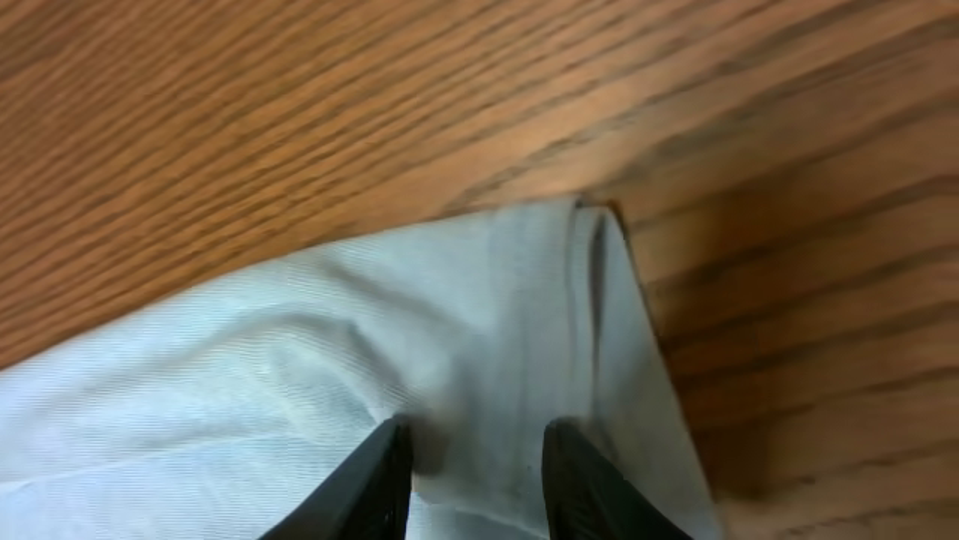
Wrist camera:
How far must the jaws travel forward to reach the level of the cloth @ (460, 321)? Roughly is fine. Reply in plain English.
2 centimetres in the pointing direction.
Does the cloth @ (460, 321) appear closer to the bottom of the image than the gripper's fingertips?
No.
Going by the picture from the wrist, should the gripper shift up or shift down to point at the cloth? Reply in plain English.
The answer is up.
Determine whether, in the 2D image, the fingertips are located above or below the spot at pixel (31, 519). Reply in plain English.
The fingertips appear above the spot at pixel (31, 519) in the 2D image.
